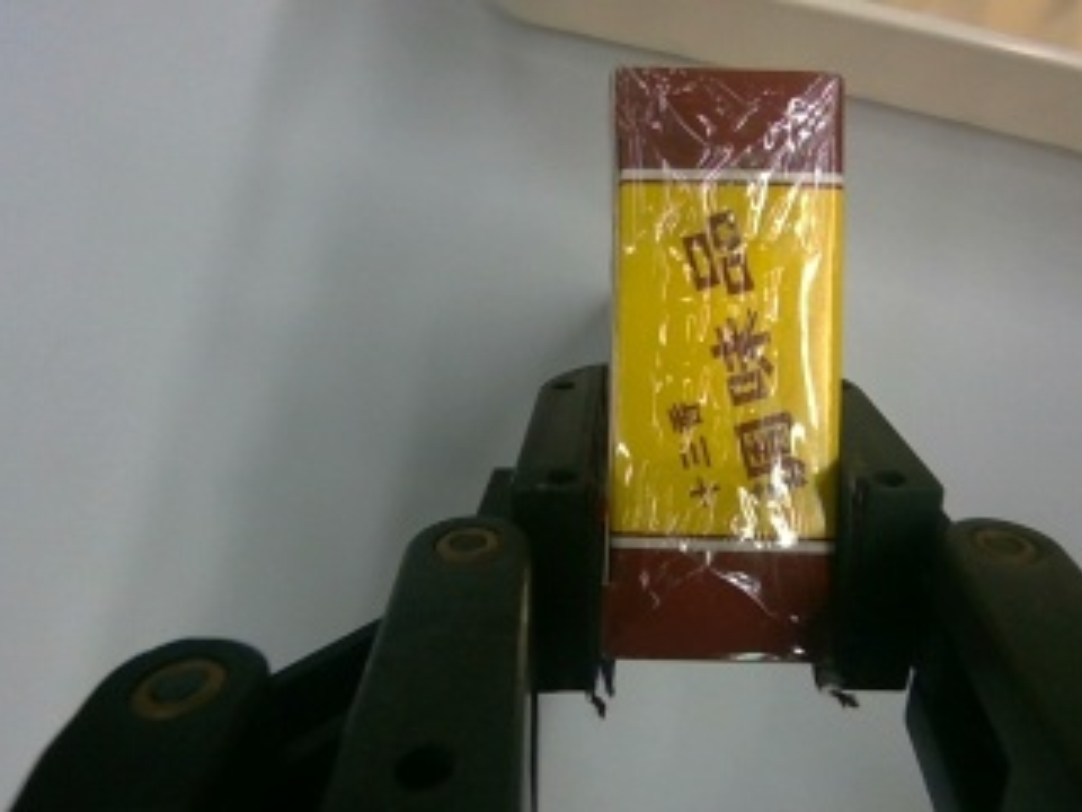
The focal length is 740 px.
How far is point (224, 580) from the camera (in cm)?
19.6
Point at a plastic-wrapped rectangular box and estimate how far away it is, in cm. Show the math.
Position in the image: (728, 133)
Edges: (721, 658), (729, 73)
Size in pixels = √((729 − 721)² + (658 − 73)²) = 585 px
True size ≈ 6.5 cm
Depth = focal length × true size ÷ size in pixels = 740 × 6.5 ÷ 585 = 8.2 cm
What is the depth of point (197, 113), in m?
0.198
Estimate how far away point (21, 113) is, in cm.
19.9
